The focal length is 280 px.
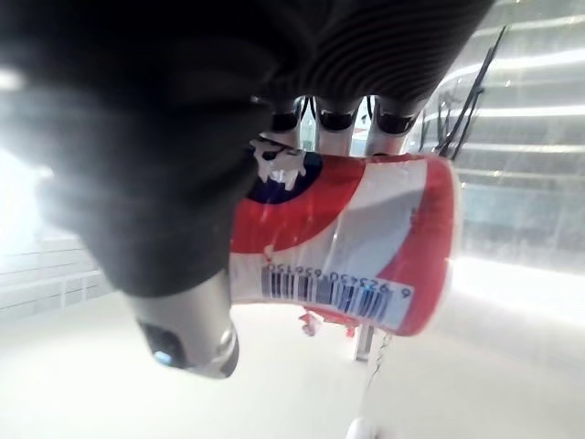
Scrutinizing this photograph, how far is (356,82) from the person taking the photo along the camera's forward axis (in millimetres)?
81

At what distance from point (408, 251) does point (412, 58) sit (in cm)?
6.2

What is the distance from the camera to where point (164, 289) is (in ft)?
0.232

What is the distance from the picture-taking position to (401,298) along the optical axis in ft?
0.354

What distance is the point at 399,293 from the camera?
4.21 inches

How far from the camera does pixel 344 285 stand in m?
0.104

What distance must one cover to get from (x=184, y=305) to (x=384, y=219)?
0.074m

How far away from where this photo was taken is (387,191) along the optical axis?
105mm

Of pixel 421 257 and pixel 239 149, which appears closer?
pixel 239 149

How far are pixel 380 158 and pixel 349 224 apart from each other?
0.034 meters

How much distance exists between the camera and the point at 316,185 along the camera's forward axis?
0.360ft

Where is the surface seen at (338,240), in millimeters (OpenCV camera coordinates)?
(20, 4, 104)

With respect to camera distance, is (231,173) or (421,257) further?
(421,257)

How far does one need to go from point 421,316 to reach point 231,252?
0.079 metres

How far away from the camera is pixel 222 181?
0.204 ft

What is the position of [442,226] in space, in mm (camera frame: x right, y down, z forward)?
(60, -1, 105)

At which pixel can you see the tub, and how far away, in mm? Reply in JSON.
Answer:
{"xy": [366, 238], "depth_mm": 103}

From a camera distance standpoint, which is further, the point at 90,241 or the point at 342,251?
the point at 342,251
